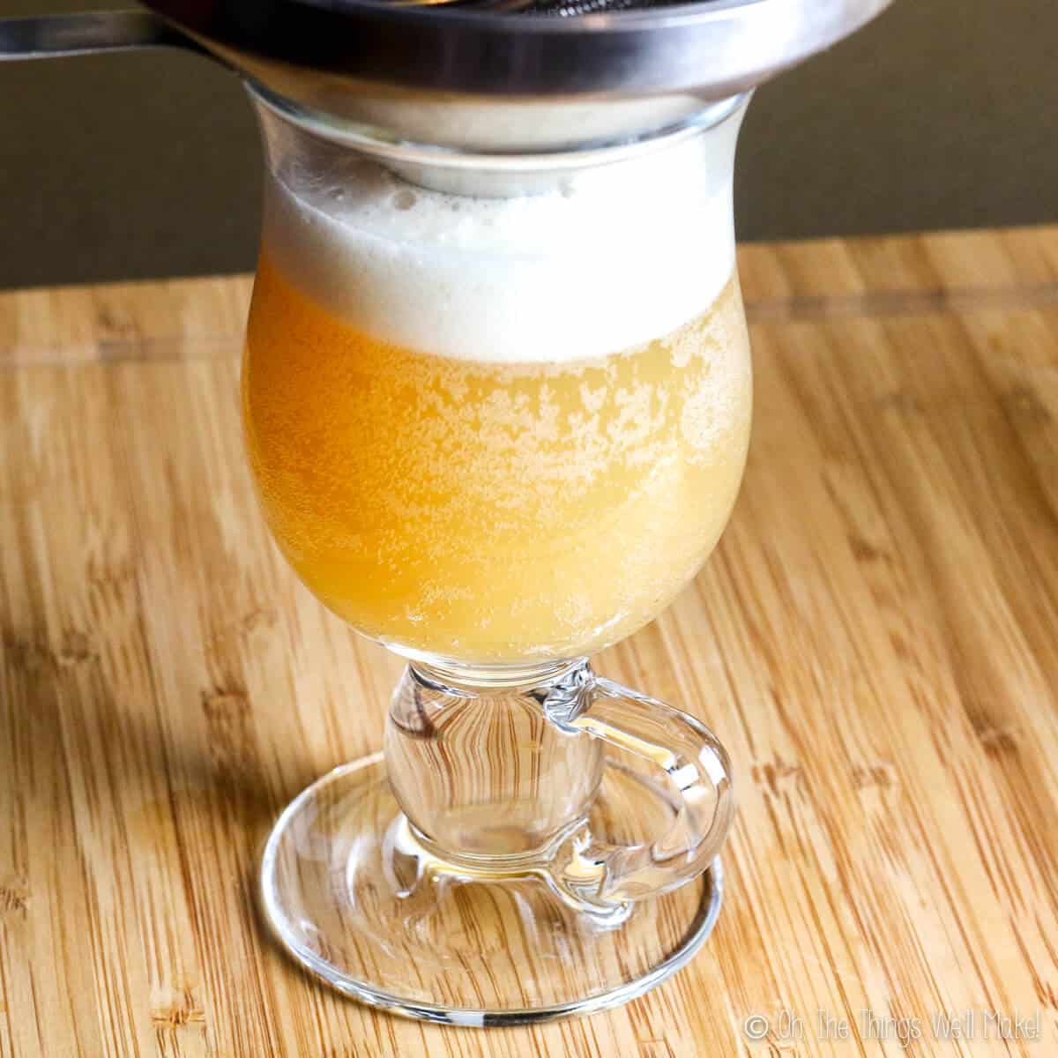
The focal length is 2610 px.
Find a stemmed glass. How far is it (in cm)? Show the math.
Pixel: (502, 551)
Edges: (496, 158), (502, 1021)
Size in the image = √((502 - 496)² + (1021 - 158)²) = 863 px
True size ≈ 13.6 cm
Distance = focal length × true size / size in the image = 2610 × 13.6 / 863 = 41.1 cm
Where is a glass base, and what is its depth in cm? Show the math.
Pixel: (467, 912)
Edges: (261, 883), (703, 941)
Size in the image = √((703 - 261)² + (941 - 883)²) = 446 px
True size ≈ 7.8 cm
Distance = focal length × true size / size in the image = 2610 × 7.8 / 446 = 45.6 cm
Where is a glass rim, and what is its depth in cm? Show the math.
Pixel: (488, 158)
Edges: (252, 99), (739, 111)
Size in the image = √((739 - 252)² + (111 - 99)²) = 487 px
True size ≈ 7.0 cm
Distance = focal length × true size / size in the image = 2610 × 7.0 / 487 = 37.5 cm
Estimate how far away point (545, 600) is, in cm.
41.2
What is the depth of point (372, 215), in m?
0.391
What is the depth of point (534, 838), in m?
0.464
